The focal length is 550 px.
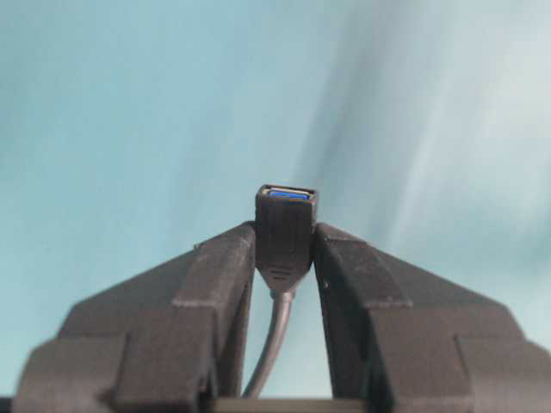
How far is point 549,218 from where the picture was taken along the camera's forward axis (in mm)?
390

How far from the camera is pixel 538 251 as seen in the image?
38.6 centimetres

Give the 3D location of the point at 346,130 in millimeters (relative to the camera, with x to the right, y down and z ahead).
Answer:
(51, -46, 349)

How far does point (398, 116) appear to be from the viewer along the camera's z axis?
362mm

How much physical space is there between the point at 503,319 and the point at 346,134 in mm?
277

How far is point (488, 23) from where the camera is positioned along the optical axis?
0.389 meters

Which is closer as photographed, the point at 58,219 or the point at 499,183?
the point at 58,219

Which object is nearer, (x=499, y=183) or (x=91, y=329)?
(x=91, y=329)

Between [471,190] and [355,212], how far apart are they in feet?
0.294

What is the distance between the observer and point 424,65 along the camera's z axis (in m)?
0.370

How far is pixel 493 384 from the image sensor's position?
6.5cm

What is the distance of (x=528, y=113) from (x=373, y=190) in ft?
0.457

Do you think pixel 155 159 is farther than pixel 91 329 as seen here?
Yes

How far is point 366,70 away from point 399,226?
0.105 m

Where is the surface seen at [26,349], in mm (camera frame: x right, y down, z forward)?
(-121, 74, 275)

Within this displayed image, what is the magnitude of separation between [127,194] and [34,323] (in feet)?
0.268

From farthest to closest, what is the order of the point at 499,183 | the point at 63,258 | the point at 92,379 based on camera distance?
the point at 499,183
the point at 63,258
the point at 92,379

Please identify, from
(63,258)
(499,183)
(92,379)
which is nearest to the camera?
(92,379)

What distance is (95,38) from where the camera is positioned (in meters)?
0.299

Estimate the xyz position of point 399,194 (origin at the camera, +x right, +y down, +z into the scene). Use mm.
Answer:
(88, -5, 360)

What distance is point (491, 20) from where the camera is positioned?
390mm

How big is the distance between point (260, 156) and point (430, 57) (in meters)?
0.142

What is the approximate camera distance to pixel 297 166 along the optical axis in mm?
334
